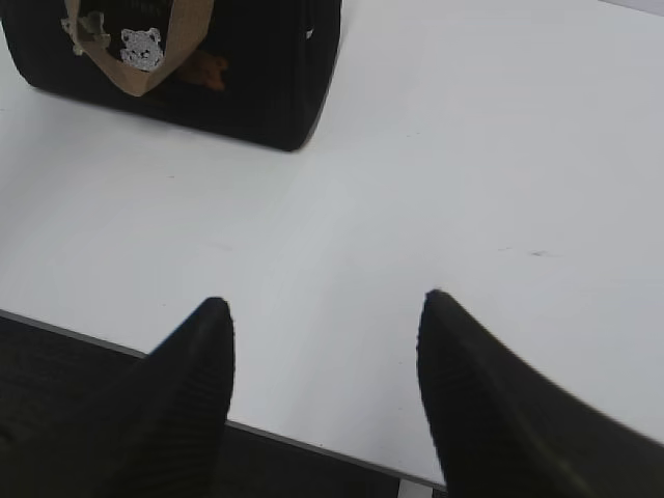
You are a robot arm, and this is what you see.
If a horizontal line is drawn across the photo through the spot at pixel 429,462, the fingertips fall above it.
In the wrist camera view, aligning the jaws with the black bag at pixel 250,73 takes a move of 2.0 inches left and 0.9 inches up.
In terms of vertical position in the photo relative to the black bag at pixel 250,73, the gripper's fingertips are further down.
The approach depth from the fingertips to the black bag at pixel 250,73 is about 11.3 inches.
